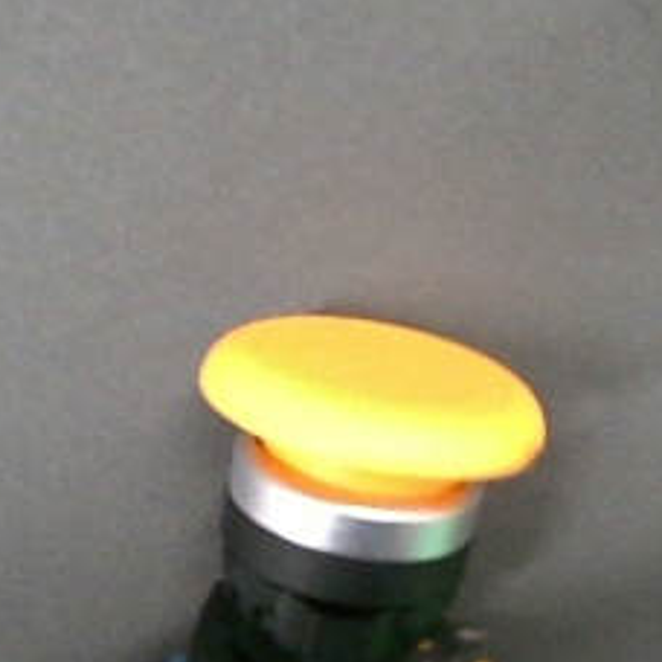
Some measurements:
The yellow-capped button at [381, 410] — how long is it?

About 39 mm.

How far does the yellow-capped button at [381, 410] lie from the point of view of this shot?

About 119 mm.

